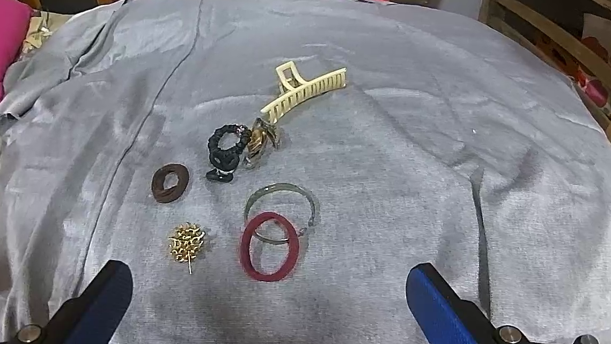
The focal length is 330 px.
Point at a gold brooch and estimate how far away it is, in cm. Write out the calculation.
Pixel: (186, 243)
Opposite edges: (177, 262), (194, 223)
Size in pixels = sqrt((194 - 177)**2 + (262 - 223)**2) = 43 px
Physical size ~ 4.0 cm
Depth = focal length * physical size / size in pixels = 330 * 4.0 / 43 = 30.7 cm
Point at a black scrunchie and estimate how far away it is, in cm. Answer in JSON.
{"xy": [228, 147], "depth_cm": 37.9}
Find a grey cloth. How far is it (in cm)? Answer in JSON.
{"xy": [422, 175], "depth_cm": 30.7}
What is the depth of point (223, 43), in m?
0.634
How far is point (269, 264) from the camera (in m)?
0.274
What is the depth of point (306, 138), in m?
0.372
